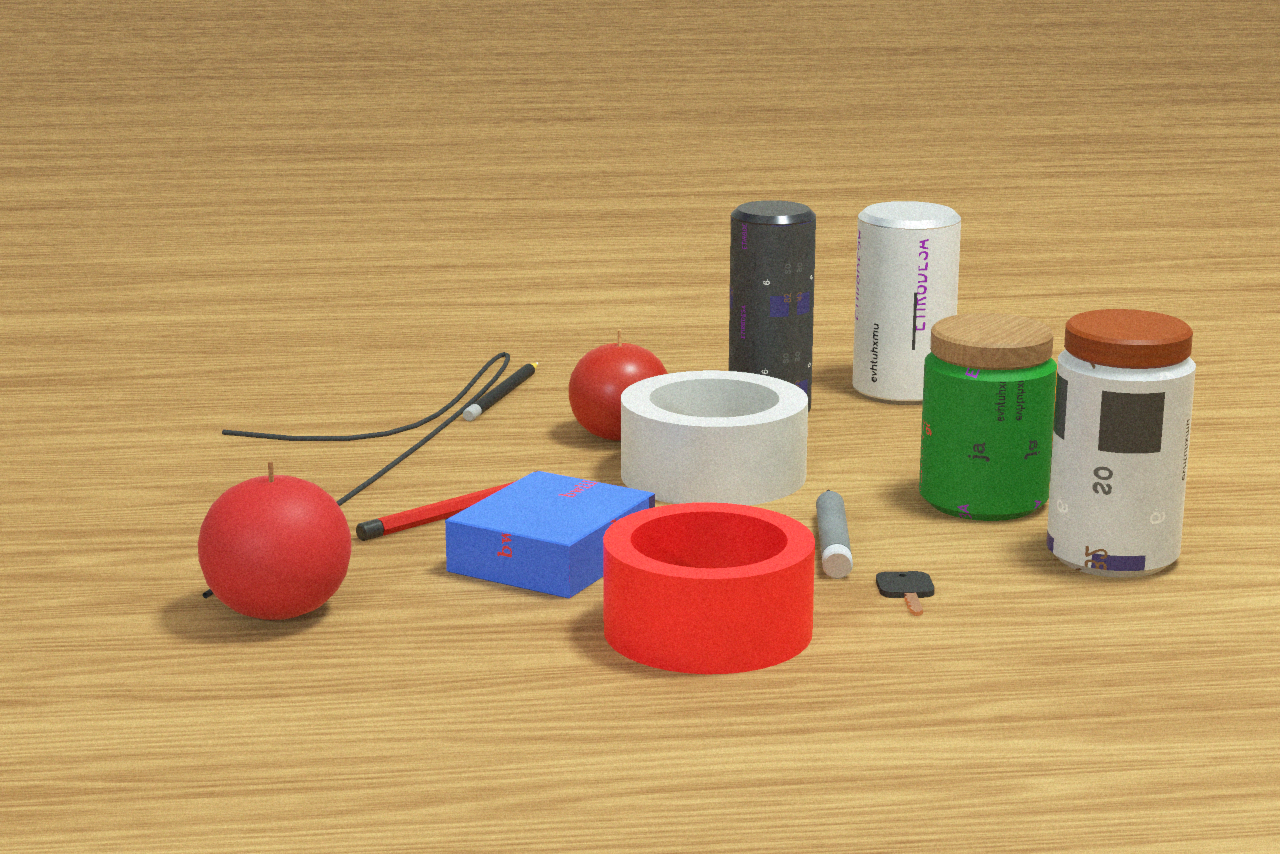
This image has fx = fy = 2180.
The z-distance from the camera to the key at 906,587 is 1.111 metres.
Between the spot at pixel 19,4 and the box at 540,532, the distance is 2.501 metres.
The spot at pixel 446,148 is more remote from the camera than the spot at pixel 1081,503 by 1.118 metres.
